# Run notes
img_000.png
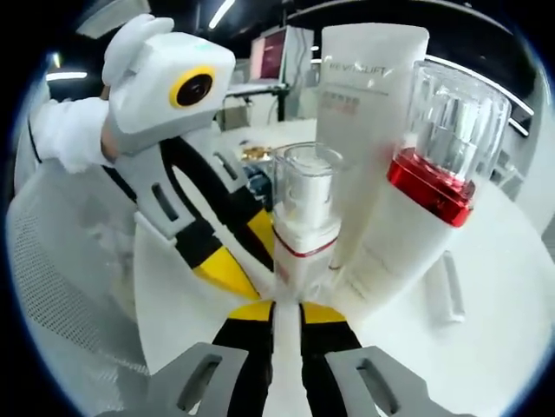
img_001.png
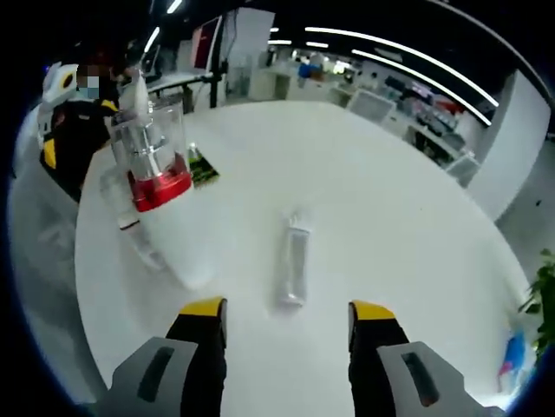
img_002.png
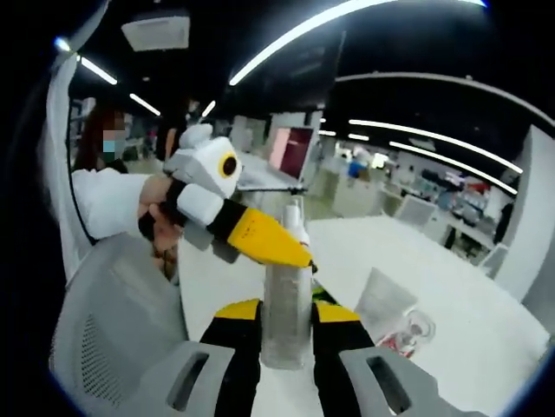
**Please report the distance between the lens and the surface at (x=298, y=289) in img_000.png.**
The camera sees the surface at (x=298, y=289) in img_000.png at a depth of 10 centimeters.

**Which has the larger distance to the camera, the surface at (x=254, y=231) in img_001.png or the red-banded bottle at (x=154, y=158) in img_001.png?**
Out of the surface at (x=254, y=231) in img_001.png and the red-banded bottle at (x=154, y=158) in img_001.png, the one further from the camera is the surface at (x=254, y=231) in img_001.png.

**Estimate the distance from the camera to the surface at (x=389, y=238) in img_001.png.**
The surface at (x=389, y=238) in img_001.png is at a depth of 26 centimeters.

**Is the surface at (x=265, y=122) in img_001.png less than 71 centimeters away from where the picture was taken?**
yes

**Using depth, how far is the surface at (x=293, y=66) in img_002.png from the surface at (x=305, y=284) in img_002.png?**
The Euclidean distance from the surface at (x=293, y=66) in img_002.png to the surface at (x=305, y=284) in img_002.png measures 84 centimeters.

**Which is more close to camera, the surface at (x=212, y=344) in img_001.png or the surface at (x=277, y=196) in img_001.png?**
The nearer to the camera, of the surface at (x=212, y=344) in img_001.png and the surface at (x=277, y=196) in img_001.png, is the surface at (x=212, y=344) in img_001.png.

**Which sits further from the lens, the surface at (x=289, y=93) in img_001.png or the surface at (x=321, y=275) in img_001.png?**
Checking the surface at (x=321, y=275) in img_001.png against the surface at (x=289, y=93) in img_001.png, the farther from the camera turns out to be the surface at (x=289, y=93) in img_001.png.

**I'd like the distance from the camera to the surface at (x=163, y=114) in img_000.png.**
Along the camera's viewing axis, the surface at (x=163, y=114) in img_000.png is 7 centimeters out.

